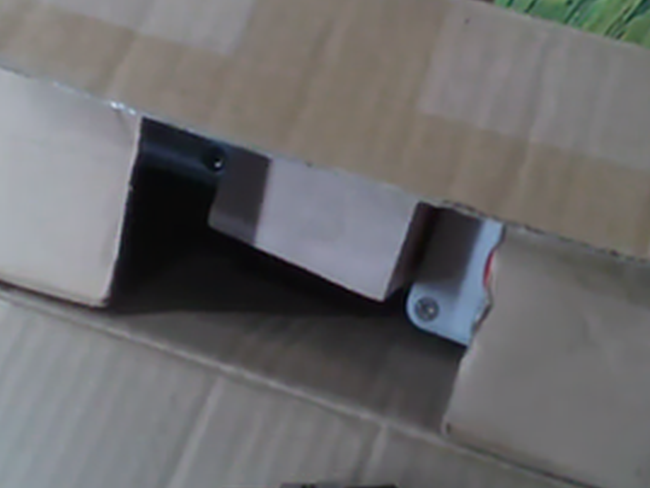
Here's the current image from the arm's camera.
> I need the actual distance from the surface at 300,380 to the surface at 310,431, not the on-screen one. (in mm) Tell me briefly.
The straight-line distance between the surface at 300,380 and the surface at 310,431 is 15 mm.
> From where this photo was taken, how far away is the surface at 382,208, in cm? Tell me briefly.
The distance between the lens and the surface at 382,208 is 31.1 cm.
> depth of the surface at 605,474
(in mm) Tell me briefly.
Seen from the camera, the surface at 605,474 lies at a depth of 268 mm.
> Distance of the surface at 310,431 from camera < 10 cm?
no
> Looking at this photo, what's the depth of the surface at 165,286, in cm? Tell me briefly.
From where the picture was taken, the surface at 165,286 is about 32.4 cm away.
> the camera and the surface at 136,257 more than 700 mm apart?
no
